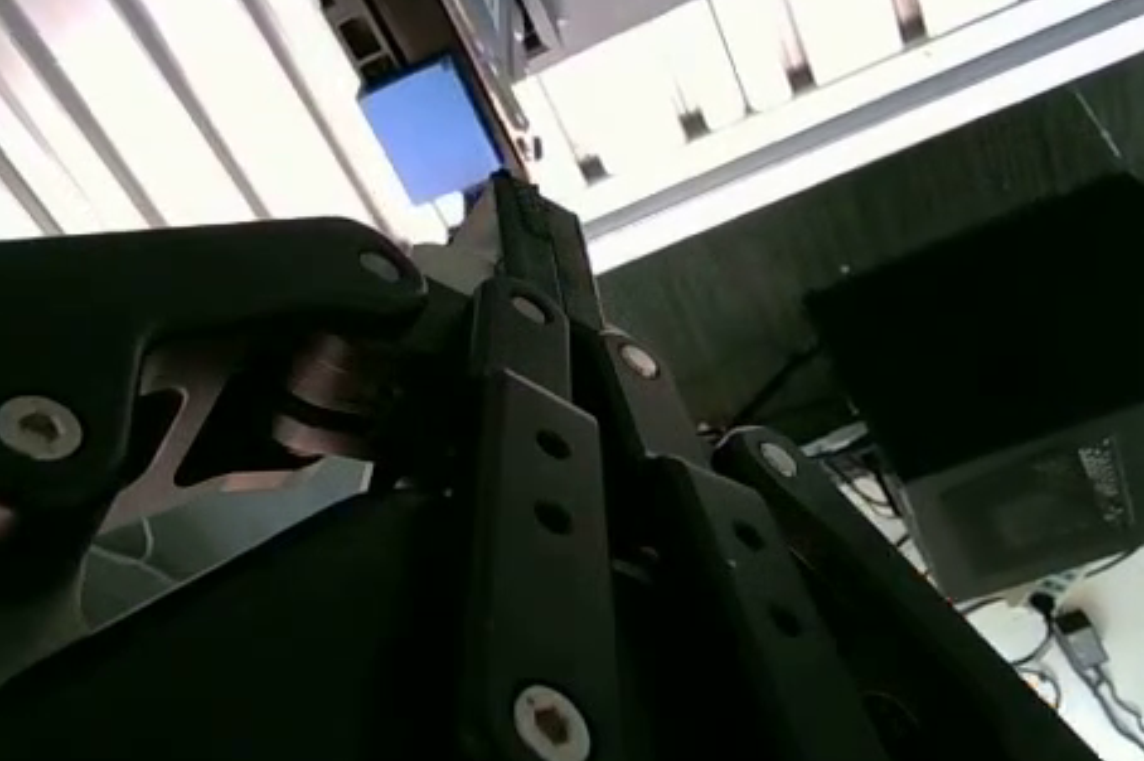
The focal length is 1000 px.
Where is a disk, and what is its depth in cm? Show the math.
Position in the image: (434, 127)
Edges: (386, 158), (485, 108)
Size in the image = √((485 − 386)² + (158 − 108)²) = 111 px
Physical size ≈ 2.2 cm
Distance = focal length × physical size / size in the image = 1000 × 2.2 / 111 = 19.8 cm
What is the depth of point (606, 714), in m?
0.067
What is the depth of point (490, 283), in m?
0.119
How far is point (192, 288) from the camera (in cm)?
9.5
